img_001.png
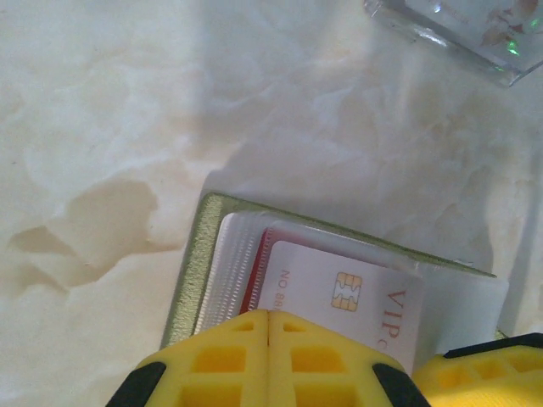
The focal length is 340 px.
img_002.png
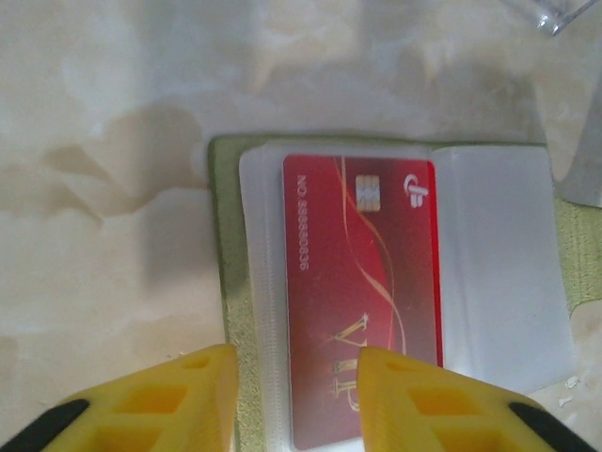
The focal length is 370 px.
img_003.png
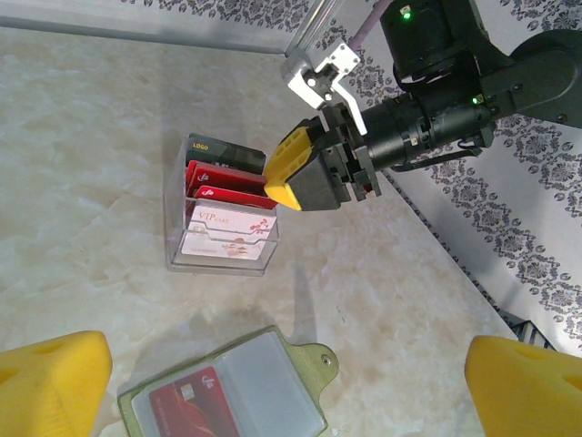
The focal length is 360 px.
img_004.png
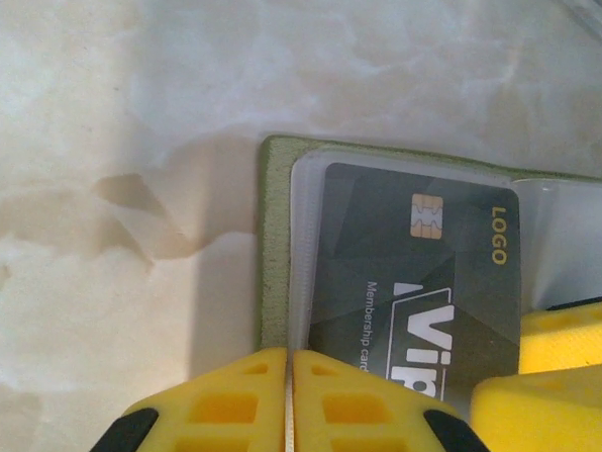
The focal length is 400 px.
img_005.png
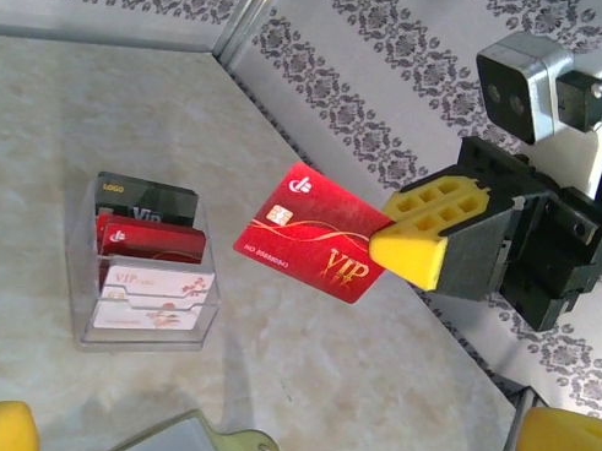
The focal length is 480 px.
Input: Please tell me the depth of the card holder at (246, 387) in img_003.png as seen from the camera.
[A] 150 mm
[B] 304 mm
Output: [B]
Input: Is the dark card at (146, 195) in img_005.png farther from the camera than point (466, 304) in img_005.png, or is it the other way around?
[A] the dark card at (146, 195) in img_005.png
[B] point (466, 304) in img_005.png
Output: [B]
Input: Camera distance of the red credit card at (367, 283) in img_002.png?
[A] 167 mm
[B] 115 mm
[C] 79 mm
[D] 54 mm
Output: [B]
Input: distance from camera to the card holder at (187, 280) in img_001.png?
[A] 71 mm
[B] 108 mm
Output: [B]
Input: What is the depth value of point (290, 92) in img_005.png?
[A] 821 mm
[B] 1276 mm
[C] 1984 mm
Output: [A]
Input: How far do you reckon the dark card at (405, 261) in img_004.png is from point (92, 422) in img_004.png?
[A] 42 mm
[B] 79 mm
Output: [B]
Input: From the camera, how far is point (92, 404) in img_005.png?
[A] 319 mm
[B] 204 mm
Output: [A]
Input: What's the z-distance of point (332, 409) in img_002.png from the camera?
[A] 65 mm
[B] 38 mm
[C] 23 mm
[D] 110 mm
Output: [D]
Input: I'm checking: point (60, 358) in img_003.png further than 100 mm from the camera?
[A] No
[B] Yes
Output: [A]
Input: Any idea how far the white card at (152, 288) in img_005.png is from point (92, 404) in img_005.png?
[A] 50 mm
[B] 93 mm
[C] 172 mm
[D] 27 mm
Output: [B]
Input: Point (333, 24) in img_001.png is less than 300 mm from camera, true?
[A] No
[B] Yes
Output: [B]
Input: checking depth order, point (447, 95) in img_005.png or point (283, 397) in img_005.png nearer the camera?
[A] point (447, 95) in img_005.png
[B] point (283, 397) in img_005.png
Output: [B]
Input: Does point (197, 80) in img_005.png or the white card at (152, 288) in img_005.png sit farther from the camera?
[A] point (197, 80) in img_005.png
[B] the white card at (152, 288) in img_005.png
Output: [A]
